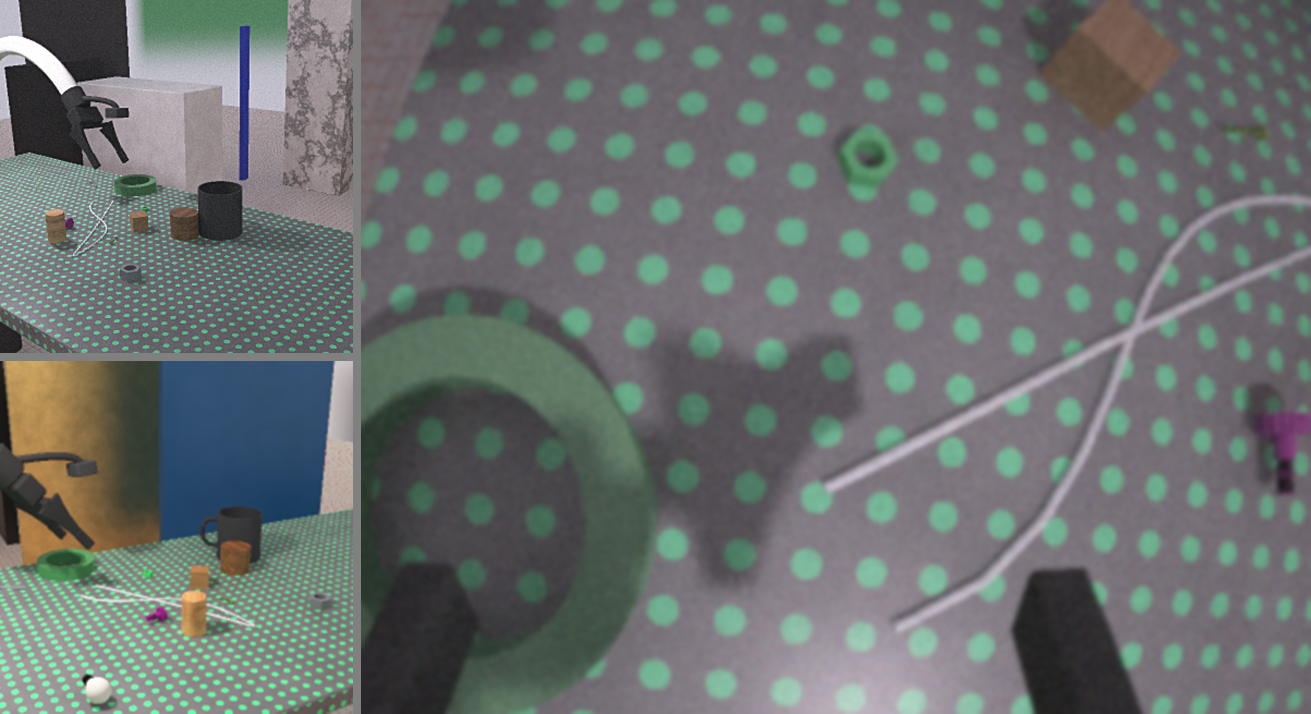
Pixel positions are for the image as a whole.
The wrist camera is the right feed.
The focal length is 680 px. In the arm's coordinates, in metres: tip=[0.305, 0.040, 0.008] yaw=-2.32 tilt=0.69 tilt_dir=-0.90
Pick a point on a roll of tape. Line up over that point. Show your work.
Roll of tape: at (362, 442)
Where the gripper would land, going straight down: (724, 554)
Offset right in the picture: about -0.106 m
Offset up in the picture: about 0.031 m
Picture right, in the arm's axes = (cos(yaw), sin(yaw)) = (cos(-2.32), sin(-2.32)) = (-0.681, -0.732)
Picture up, in the arm's axes = (-sin(yaw), cos(yaw)) = (0.732, -0.681)
Move = offset right * picture right + offset up * picture up = -0.106 * (-0.681, -0.732) + 0.031 * (0.732, -0.681) = (0.095, 0.056) m
New position = tip + move = (0.305, 0.040) + (0.095, 0.056) = (0.400, 0.096) m
Distance to move = sqrt(0.095^2 + 0.056^2) = 0.110 m
Lined up to begin with (within 0.02 m)? 0.110 >= 0.02, so no
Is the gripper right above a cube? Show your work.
Cube: at (1110, 62)
Where the gripper would land, going straight down: (724, 554)
Offset right in the picture: about 0.124 m
Offset up in the picture: about 0.162 m
Picture right, in the arm's axes = (cos(yaw), sin(yaw)) = (cos(-2.32), sin(-2.32)) = (-0.681, -0.732)
Picture up, in the arm's axes = (-sin(yaw), cos(yaw)) = (0.732, -0.681)
Move = offset right * picture right + offset up * picture up = 0.124 * (-0.681, -0.732) + 0.162 * (0.732, -0.681) = (0.034, -0.201) m
New position = tip + move = (0.305, 0.040) + (0.034, -0.201) = (0.339, -0.161) m
Distance to move = sqrt(0.034^2 + (-0.201)^2) = 0.204 m
Lined up (within 0.02 m)? 0.204 >= 0.02, so no
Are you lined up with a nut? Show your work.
Nut: at (872, 148)
Where the gripper would land, going straight down: (724, 554)
Offset right in the picture: about 0.045 m
Offset up in the picture: about 0.128 m
Picture right, in the arm's axes = (cos(yaw), sin(yaw)) = (cos(-2.32), sin(-2.32)) = (-0.681, -0.732)
Picture up, in the arm's axes = (-sin(yaw), cos(yaw)) = (0.732, -0.681)
Move = offset right * picture right + offset up * picture up = 0.045 * (-0.681, -0.732) + 0.128 * (0.732, -0.681) = (0.063, -0.120) m
New position = tip + move = (0.305, 0.040) + (0.063, -0.120) = (0.368, -0.080) m
Distance to move = sqrt(0.063^2 + (-0.120)^2) = 0.136 m
Lined up (within 0.02 m)? 0.136 >= 0.02, so no
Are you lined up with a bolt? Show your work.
Bolt: at (1283, 442)
Where the gripper would land, going straight down: (724, 554)
Offset right in the picture: about 0.201 m
Offset up in the picture: about 0.033 m
Picture right, in the arm's axes = (cos(yaw), sin(yaw)) = (cos(-2.32), sin(-2.32)) = (-0.681, -0.732)
Picture up, in the arm's axes = (-sin(yaw), cos(yaw)) = (0.732, -0.681)
Move = offset right * picture right + offset up * picture up = 0.201 * (-0.681, -0.732) + 0.033 * (0.732, -0.681) = (-0.113, -0.170) m
New position = tip + move = (0.305, 0.040) + (-0.113, -0.170) = (0.192, -0.130) m
Distance to move = sqrt((-0.113)^2 + (-0.170)^2) = 0.204 m
Lined up (within 0.02 m)? 0.204 >= 0.02, so no
